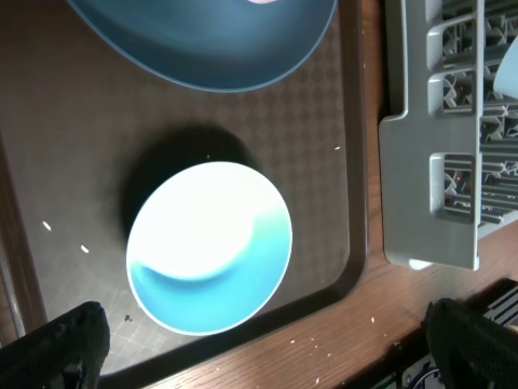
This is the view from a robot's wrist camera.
Is the part of the brown serving tray near <79, 124> lost if only the left half of the frame is kept? Format: JSON
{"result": "no"}

If you stood in front of the camera looking at it, would the brown serving tray near <79, 124> be on your left? Format: JSON
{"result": "no"}

